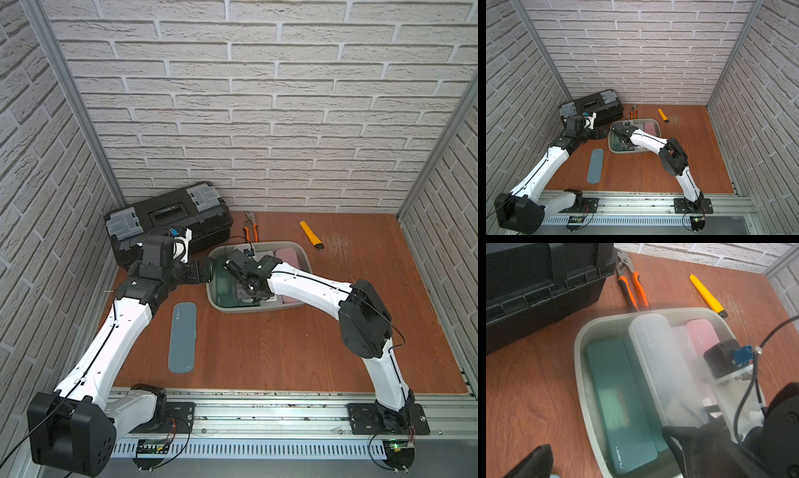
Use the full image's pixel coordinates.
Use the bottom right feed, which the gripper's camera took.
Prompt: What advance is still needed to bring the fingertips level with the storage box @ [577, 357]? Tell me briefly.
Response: Estimated 16.7 centimetres.

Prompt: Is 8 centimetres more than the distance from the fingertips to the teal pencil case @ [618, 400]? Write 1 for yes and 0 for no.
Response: 0

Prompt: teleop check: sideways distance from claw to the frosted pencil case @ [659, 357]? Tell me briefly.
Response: 4.0 centimetres right, approximately.

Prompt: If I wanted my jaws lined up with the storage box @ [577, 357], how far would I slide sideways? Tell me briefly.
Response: It's 8.6 centimetres left.

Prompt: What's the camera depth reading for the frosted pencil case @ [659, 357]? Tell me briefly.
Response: About 28.8 centimetres.

